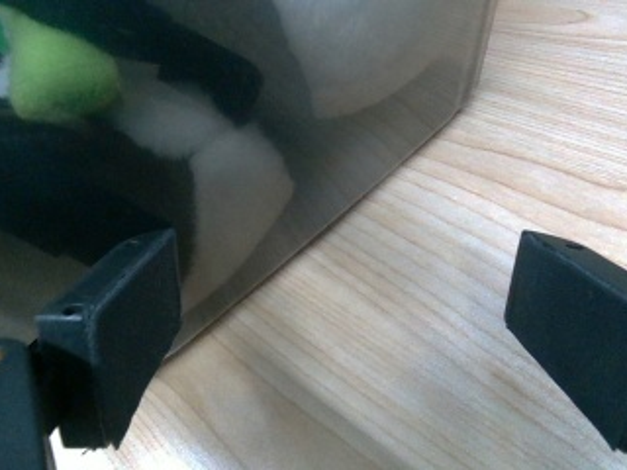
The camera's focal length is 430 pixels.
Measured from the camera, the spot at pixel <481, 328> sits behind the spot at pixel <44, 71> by 2.1 inches.
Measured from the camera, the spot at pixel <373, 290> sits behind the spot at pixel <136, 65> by 2.3 inches.
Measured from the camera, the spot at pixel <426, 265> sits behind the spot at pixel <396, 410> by 0.9 inches.
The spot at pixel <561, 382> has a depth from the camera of 3.2 inches.
